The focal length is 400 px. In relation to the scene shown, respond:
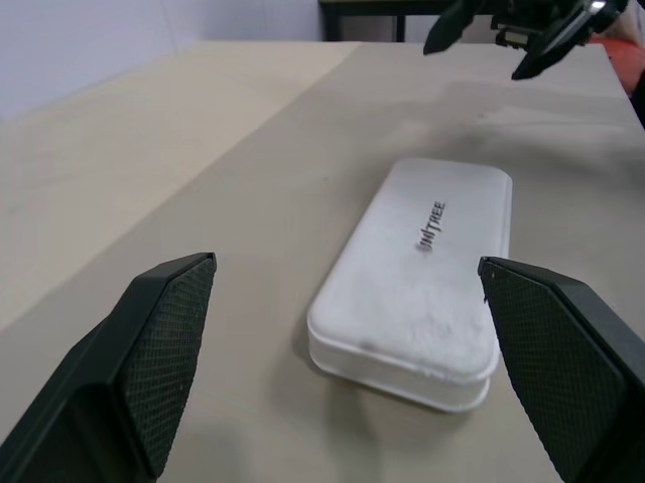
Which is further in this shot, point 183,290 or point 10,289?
point 10,289

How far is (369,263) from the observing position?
0.211 m

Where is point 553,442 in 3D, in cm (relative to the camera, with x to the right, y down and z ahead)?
(4.2, 3.6, 7.0)

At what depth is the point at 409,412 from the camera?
167 millimetres

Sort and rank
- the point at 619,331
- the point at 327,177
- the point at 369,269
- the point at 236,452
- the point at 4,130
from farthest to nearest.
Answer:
the point at 4,130 > the point at 327,177 > the point at 369,269 > the point at 236,452 > the point at 619,331

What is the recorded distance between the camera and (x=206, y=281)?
96 millimetres

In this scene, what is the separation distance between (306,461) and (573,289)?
121 mm

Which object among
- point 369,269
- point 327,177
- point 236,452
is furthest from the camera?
point 327,177

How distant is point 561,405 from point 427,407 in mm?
109

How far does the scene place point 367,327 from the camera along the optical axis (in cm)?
17.5

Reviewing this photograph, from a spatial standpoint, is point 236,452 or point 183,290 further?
point 236,452

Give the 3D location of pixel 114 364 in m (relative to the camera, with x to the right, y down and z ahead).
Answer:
(-0.031, 0.018, 0.058)

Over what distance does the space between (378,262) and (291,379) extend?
0.075 meters

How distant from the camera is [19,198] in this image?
1.174 ft

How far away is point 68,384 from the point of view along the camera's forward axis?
0.184 ft

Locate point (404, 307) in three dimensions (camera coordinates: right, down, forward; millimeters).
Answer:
(38, 30, 183)

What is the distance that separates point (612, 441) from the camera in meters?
0.059

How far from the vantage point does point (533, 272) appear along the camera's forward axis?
8.3 centimetres

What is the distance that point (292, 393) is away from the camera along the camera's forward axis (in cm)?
17.8

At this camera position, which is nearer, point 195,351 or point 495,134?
point 195,351

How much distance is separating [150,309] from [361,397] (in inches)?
5.16

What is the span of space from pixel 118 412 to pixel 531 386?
0.244 ft
